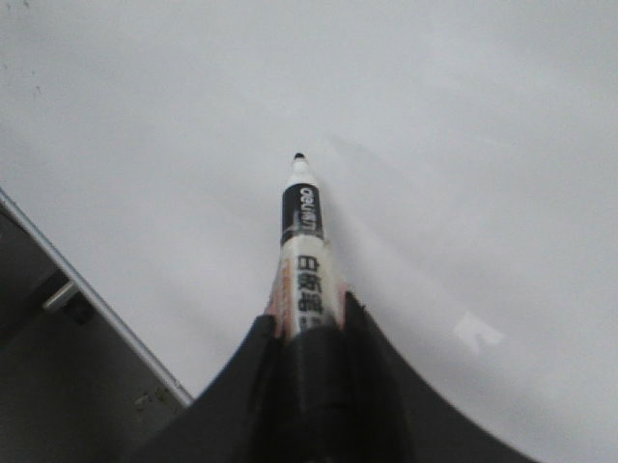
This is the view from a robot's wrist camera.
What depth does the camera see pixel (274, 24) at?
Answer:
approx. 21.9 cm
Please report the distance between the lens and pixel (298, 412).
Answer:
approx. 7.3 cm
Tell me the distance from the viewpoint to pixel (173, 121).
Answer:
approx. 28.2 cm
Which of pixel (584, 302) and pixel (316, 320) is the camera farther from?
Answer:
pixel (584, 302)
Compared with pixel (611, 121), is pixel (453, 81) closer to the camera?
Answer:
no
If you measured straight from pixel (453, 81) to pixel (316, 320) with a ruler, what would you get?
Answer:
approx. 11.5 cm
